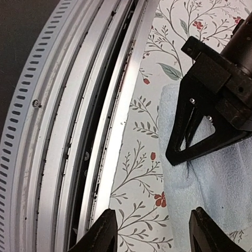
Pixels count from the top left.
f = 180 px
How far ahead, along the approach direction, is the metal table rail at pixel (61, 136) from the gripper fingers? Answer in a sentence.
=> Counting only the direction the gripper points, the metal table rail at pixel (61, 136) is ahead of the jaw tips by 4.3 in.
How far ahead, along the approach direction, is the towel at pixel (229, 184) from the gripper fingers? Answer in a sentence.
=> Counting only the direction the gripper points, the towel at pixel (229, 184) is ahead of the jaw tips by 2.8 in.
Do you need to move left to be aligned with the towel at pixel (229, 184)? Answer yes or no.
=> no
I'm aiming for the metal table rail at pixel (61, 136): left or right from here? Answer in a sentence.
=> To reach the metal table rail at pixel (61, 136), the hand has to go left.
